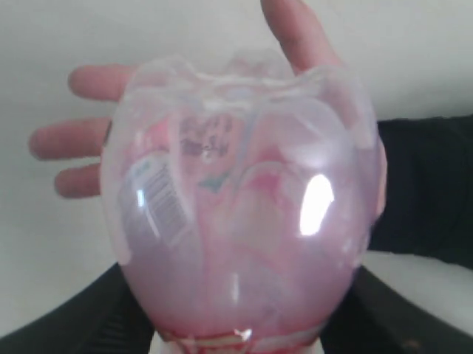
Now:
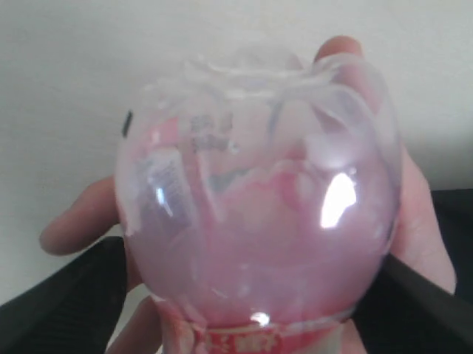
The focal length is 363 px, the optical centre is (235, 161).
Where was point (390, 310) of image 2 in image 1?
on the gripper
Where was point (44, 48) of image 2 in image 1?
[88, 14]
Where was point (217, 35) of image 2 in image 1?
[213, 13]
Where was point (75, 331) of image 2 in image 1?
on the gripper
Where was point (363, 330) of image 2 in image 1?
on the gripper
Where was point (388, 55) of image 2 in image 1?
[335, 35]
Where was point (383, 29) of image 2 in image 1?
[331, 16]
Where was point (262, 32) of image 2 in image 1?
[245, 13]
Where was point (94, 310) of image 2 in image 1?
on the gripper
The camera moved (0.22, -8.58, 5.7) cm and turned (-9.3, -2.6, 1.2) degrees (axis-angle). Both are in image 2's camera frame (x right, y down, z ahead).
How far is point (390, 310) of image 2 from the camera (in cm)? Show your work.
Same point in image 1: it moves with the camera, so can't triangulate
Estimated depth ~ 7.6 cm
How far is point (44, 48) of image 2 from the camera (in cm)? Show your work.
Same point in image 1: (88, 14)
Lens distortion: small
With the camera's turn undone = (88, 14) rotated by (9.3, 2.6, -1.2) degrees = (92, -53)
Parallax in y = -53 - 48 = -101 px
Pixels from centre = -53 - 161 = -214 px
Depth = (focal length * move down - pixels from centre * move ahead) / parallax = (363 * (-8.58) - (-214) * 5.7) / (-101) = (-3114.54 - (-1219.8)) / (-101) = -1894.74 / (-101) = 18.8 cm
